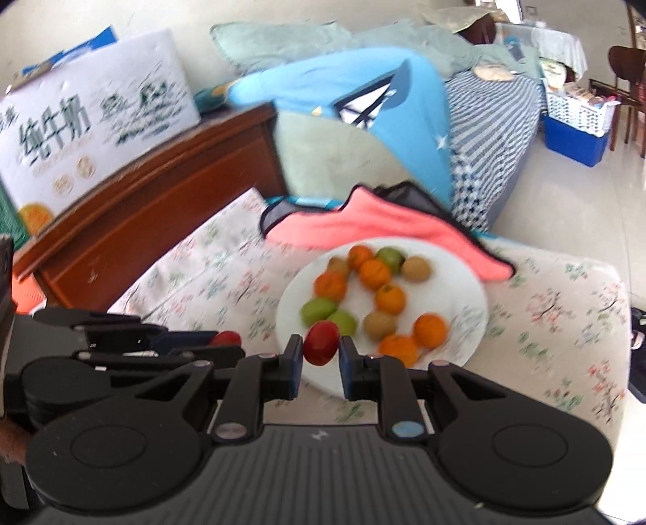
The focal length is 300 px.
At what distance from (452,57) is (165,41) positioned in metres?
1.399

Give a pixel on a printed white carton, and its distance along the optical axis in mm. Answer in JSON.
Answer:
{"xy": [93, 117], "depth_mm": 295}

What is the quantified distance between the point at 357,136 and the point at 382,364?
385mm

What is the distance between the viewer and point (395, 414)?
6.2 cm

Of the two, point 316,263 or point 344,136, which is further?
point 344,136

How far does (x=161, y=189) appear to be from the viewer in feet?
1.275

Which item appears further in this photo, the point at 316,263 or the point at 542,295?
the point at 316,263

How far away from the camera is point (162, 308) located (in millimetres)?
378

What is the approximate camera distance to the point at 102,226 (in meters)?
0.335

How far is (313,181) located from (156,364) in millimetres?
458

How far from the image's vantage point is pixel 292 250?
16.12 inches

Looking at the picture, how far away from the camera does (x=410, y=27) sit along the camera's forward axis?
986 mm

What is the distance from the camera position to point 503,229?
2.785 feet

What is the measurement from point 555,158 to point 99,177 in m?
1.816

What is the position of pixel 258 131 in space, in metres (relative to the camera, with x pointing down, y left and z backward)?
(-0.248, 0.107, -0.484)

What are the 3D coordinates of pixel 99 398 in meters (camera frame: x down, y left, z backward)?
(0.051, 0.089, -0.090)

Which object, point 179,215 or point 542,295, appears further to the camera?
point 179,215

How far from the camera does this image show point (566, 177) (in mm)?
998
